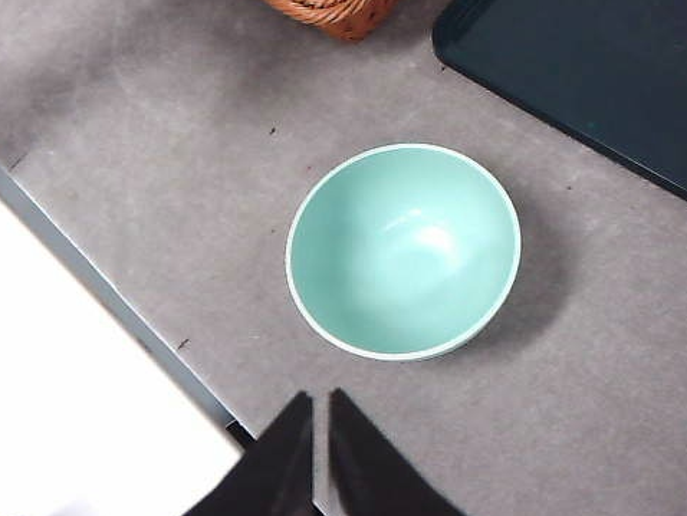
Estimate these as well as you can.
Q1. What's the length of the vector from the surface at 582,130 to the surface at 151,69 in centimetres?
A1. 32.1 centimetres

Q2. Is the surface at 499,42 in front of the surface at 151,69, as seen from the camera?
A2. yes

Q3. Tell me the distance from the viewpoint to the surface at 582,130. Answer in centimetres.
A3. 38.6 centimetres

